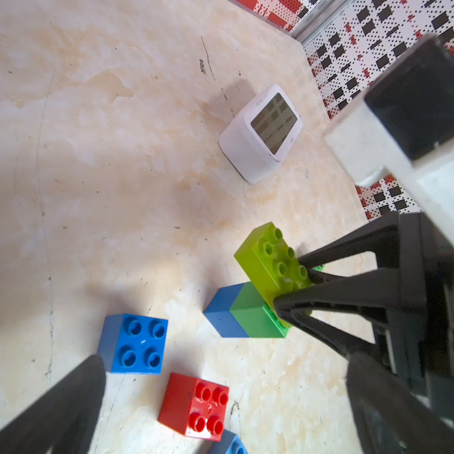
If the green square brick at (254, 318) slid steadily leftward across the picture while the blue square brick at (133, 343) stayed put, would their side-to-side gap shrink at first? Yes.
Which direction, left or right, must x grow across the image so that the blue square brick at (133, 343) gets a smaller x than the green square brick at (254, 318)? Right.
